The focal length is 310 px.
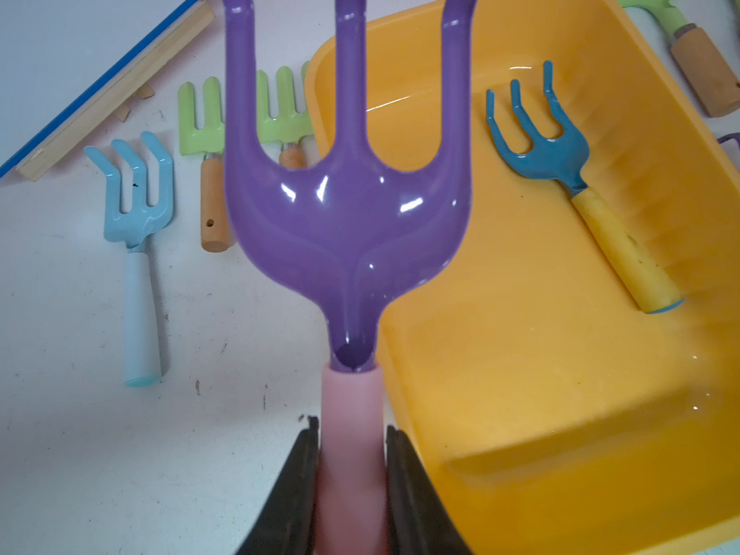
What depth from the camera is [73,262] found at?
262mm

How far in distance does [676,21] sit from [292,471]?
49.8 cm

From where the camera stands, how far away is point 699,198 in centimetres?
22.9

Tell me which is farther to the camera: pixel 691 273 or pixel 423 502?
pixel 691 273

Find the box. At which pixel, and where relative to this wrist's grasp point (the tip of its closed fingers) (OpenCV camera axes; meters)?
[528, 384], offset (0.126, 0.026, 0.149)

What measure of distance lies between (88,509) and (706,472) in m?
0.414

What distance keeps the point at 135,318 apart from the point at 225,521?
15.8cm

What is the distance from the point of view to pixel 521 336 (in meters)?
0.253

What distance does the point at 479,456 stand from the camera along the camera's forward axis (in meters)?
0.232

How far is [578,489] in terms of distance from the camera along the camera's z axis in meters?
0.212

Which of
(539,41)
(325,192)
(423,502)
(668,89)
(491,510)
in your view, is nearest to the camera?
(423,502)

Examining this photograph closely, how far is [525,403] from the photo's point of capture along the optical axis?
24.1 centimetres

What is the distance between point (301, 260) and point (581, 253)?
266 mm

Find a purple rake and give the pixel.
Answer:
(348,216)

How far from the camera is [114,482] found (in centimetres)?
22.2

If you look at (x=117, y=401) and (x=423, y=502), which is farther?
(x=117, y=401)

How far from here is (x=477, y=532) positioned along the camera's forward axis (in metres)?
0.194

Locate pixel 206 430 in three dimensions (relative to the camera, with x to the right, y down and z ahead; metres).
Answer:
(-0.127, 0.111, 0.232)

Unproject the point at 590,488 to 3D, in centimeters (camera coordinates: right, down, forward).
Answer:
(14.0, 12.6, 21.1)
